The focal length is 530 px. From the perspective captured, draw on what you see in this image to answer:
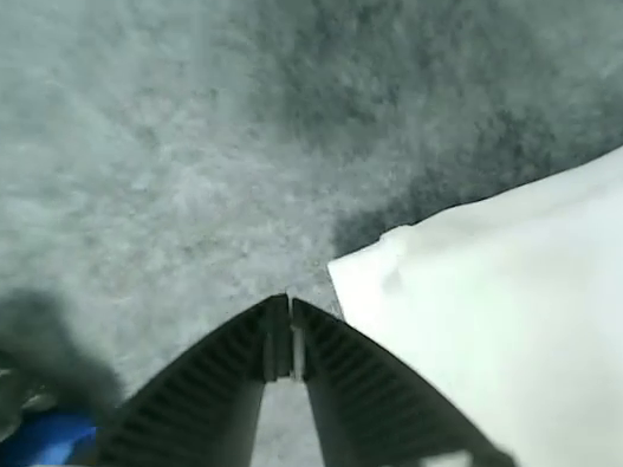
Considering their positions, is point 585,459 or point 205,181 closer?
point 205,181

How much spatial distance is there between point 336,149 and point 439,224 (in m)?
0.040

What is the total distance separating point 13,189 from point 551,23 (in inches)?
6.48

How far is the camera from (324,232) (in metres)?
0.171

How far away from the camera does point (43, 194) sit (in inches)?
6.53

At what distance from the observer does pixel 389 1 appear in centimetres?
14.3

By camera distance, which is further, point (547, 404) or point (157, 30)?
point (547, 404)

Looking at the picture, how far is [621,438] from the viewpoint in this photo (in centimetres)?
19.2

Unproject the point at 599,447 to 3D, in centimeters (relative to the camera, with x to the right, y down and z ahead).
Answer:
(10.2, 7.6, 19.0)

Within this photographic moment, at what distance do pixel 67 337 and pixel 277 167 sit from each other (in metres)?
0.095

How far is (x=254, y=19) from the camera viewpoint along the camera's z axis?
0.146 meters

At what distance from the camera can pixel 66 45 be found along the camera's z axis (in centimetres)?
14.9

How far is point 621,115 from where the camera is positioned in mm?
155

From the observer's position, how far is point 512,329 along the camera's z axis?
0.171 metres

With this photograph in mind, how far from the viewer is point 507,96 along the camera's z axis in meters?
0.153

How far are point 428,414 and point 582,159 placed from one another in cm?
10.8

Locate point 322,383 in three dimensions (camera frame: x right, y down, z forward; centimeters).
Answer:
(0.2, 2.8, 10.2)

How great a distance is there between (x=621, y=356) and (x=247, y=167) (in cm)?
14.2

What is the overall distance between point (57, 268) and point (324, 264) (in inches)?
3.42

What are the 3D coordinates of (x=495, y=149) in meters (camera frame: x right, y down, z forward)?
(0.056, -0.025, 0.160)
